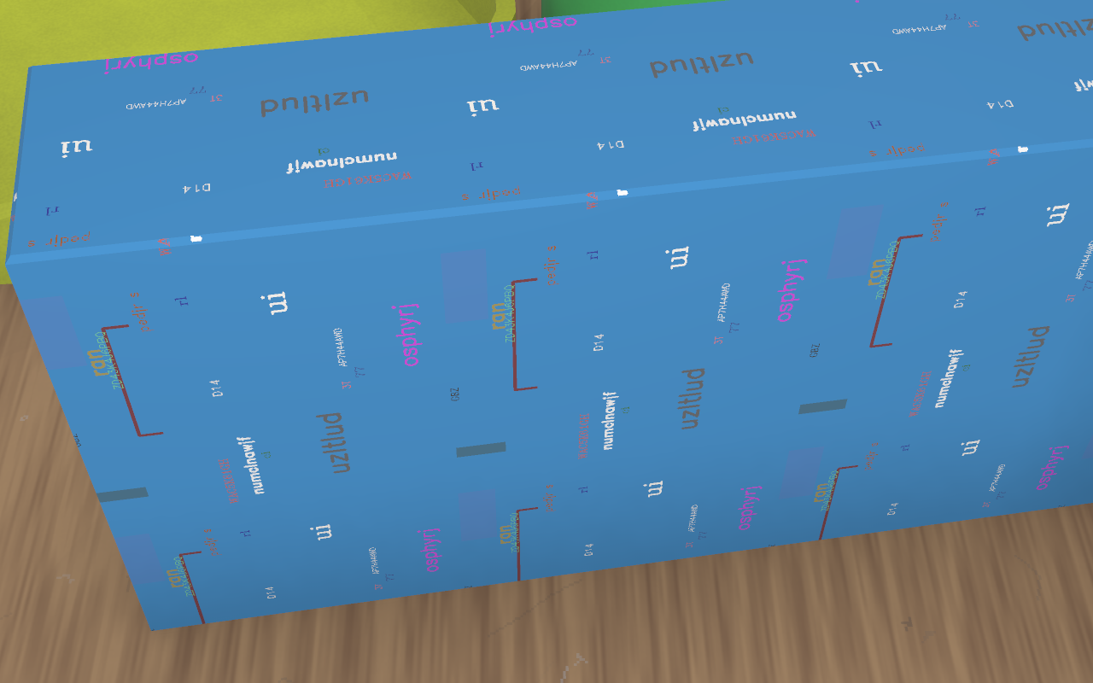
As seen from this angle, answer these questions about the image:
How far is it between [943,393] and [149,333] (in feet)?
0.405

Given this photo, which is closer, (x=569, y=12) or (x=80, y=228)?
(x=80, y=228)

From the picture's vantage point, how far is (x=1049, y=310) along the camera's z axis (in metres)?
0.220

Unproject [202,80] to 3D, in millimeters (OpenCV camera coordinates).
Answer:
(-48, -36, 202)

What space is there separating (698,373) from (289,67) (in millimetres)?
75

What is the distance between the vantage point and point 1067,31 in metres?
0.210

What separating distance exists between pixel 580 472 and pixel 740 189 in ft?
0.205

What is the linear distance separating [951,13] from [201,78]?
0.109 m

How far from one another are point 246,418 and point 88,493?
7.3 centimetres

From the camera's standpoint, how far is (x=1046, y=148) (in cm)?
19.4

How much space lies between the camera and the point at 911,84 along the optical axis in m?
0.202

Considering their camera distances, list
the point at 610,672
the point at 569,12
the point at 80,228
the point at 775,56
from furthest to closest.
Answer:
the point at 569,12 → the point at 610,672 → the point at 775,56 → the point at 80,228

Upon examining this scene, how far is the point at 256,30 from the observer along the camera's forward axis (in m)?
0.354

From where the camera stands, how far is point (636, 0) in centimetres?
30.8

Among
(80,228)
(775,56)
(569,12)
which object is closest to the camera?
(80,228)

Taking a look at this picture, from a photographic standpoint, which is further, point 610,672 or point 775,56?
point 610,672

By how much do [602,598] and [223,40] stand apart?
17.7cm

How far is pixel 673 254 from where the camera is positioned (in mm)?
198

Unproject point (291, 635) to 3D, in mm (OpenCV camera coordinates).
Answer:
(-44, 50, 248)

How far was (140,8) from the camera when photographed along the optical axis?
0.360 m

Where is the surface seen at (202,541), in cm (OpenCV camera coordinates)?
(-5.5, 3.2, 23.0)

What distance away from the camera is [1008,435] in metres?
0.245

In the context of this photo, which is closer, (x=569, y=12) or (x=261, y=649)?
(x=261, y=649)
